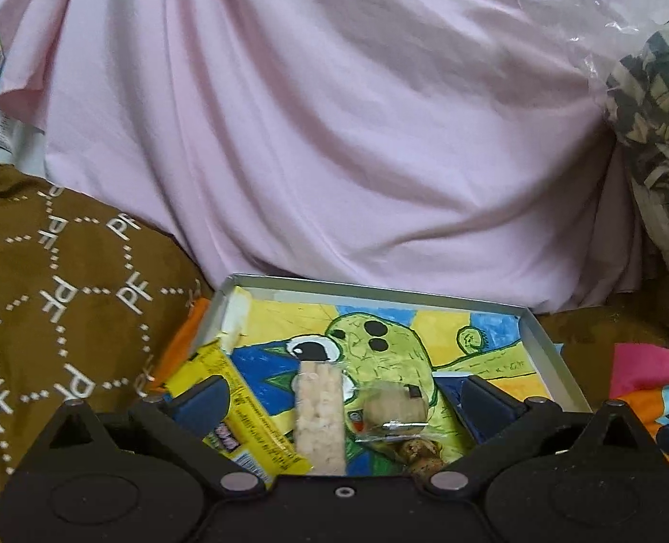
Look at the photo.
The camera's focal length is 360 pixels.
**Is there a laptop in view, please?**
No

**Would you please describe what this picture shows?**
A black gripper faces a shallow box with a colourful painted picture inside and several snack-like items on it, with brown patterned fabric and a pink cloth behind.

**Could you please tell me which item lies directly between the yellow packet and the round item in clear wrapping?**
The pale bar

**Is the tray at (552, 363) nearer than 20 centimetres to the camera or not? Reply YES or NO.**
NO

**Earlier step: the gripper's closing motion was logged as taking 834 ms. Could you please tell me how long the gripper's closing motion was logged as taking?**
834 ms

**Estimate depth: the round cookie pack at (396, 405).**
25.4 centimetres

**What depth does the camera see the surface at (573, 402) at?**
27.2 centimetres

